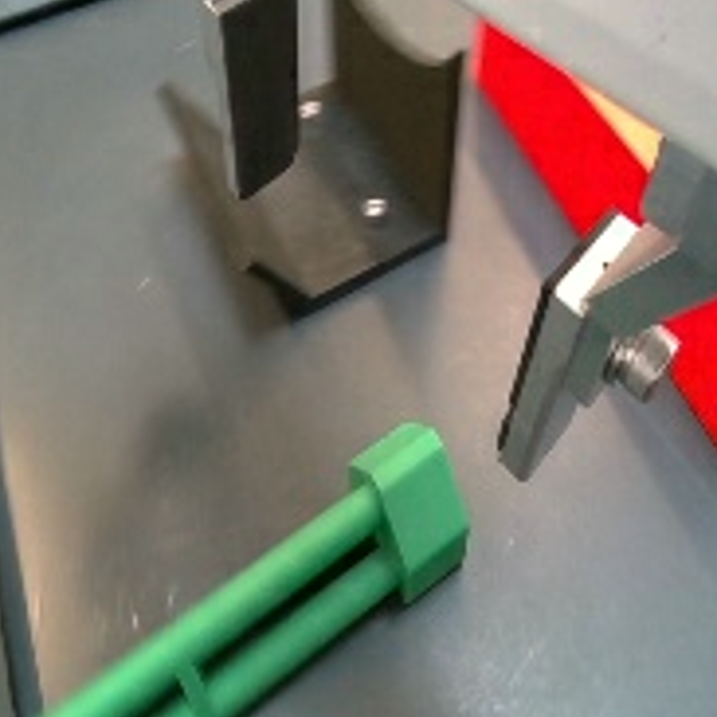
<question>Hey, which is nearer the camera, the spot at <421, 260> or the spot at <115, 92>? Answer in JSON.</question>
<answer>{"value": "spot at <421, 260>"}</answer>
<question>How far away does the spot at <573, 229> sit from the point where this was shot in m? Answer in JSON.</question>
<answer>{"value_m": 0.313}</answer>
<question>At what distance from the camera does the spot at <287, 342> appear in m? Answer in JSON.</question>
<answer>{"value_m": 0.279}</answer>
<question>What's the camera depth reading for the spot at <468, 683> in m? Answer in JSON.</question>
<answer>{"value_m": 0.201}</answer>
